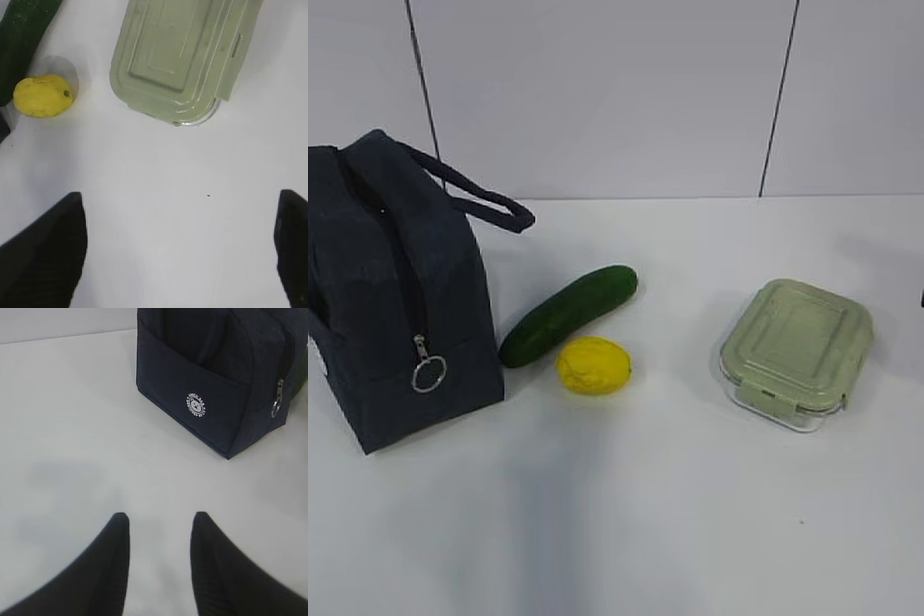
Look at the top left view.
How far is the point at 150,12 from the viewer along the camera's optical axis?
27.8 cm

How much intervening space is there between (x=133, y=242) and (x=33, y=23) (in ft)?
0.844

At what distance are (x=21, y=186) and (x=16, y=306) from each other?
389mm

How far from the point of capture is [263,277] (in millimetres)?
303

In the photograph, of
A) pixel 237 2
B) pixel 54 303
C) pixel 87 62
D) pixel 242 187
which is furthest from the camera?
pixel 87 62

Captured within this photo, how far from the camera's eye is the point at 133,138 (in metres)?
0.361

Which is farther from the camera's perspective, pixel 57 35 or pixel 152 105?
pixel 57 35

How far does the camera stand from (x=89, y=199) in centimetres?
39.2

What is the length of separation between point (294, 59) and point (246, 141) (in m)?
0.079

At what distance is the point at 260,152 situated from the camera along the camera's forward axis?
11.75 inches

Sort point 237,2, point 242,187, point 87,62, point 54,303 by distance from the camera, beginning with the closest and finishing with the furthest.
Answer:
point 54,303, point 237,2, point 242,187, point 87,62

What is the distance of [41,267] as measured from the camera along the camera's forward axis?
0.089 metres

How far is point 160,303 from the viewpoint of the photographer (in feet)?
1.164

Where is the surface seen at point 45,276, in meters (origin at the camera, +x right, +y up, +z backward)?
(-0.027, -0.031, -0.092)

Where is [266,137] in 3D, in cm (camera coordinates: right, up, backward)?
(9.7, 1.4, -29.5)

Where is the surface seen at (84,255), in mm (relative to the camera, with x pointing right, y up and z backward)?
(-23, -34, -122)

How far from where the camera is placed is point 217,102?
0.874ft

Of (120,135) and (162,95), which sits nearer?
(162,95)

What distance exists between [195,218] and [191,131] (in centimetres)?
8.2

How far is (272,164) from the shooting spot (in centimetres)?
29.4

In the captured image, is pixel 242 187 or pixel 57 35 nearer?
pixel 242 187

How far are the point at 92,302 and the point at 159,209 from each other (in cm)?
13.7
